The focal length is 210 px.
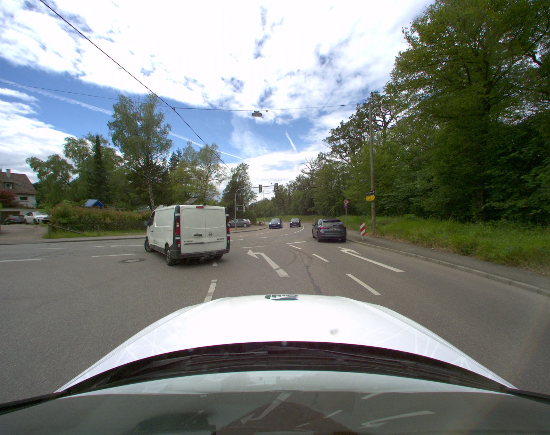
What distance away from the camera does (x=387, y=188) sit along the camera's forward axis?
20.0 meters

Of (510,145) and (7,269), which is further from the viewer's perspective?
(510,145)

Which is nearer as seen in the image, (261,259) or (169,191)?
(261,259)

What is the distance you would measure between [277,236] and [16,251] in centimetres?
1447

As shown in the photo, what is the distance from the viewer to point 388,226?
13053mm

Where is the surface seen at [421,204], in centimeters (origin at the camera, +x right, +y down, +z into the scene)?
(1118, -90, 1610)

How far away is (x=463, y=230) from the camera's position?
8.22 metres

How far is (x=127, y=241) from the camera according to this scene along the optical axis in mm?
14218

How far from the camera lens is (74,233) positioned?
622 inches

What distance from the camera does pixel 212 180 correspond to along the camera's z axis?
41592mm

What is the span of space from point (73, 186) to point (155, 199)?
18.7 m

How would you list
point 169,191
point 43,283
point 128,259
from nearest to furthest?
point 43,283 < point 128,259 < point 169,191

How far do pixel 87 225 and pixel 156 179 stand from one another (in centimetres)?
1337

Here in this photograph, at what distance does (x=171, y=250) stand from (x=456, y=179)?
14641 millimetres

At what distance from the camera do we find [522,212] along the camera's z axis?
897 centimetres

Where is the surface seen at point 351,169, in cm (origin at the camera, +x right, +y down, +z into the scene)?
(792, -497, 2233)

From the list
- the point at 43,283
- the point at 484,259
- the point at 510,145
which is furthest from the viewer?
the point at 510,145

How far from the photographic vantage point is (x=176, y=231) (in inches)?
238

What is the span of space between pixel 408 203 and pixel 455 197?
13.5ft

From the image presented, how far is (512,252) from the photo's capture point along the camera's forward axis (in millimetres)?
5745

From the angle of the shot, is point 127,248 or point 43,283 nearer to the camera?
point 43,283

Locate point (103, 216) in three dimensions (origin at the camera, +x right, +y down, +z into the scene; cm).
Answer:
(-1639, -2, 1923)

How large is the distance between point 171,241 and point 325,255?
18.0 feet
